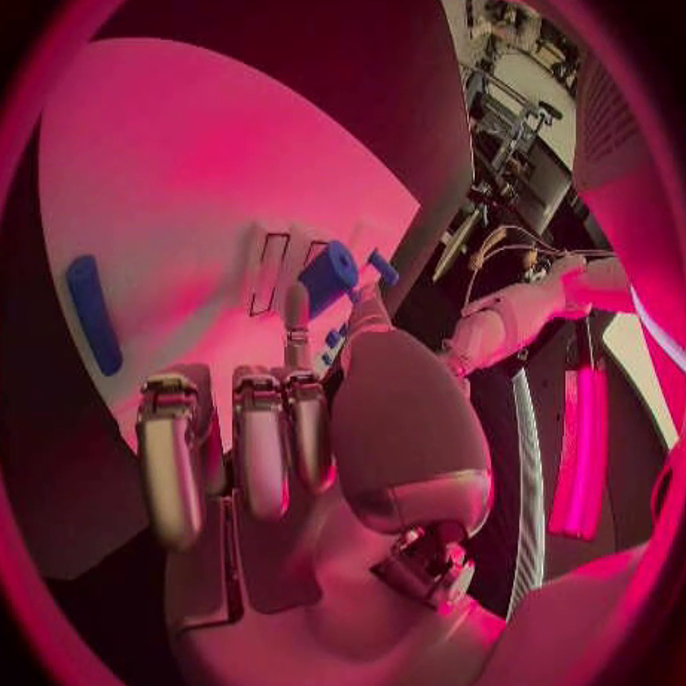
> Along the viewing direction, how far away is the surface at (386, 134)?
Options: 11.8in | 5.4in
5.4in
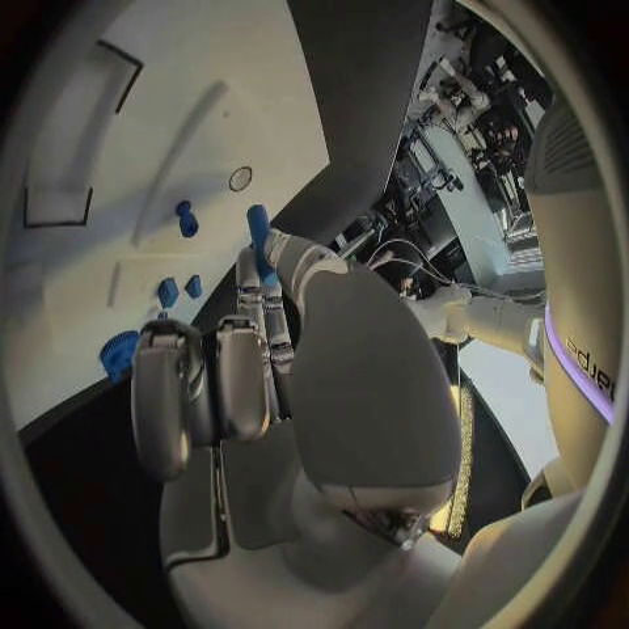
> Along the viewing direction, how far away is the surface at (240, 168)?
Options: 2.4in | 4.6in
4.6in
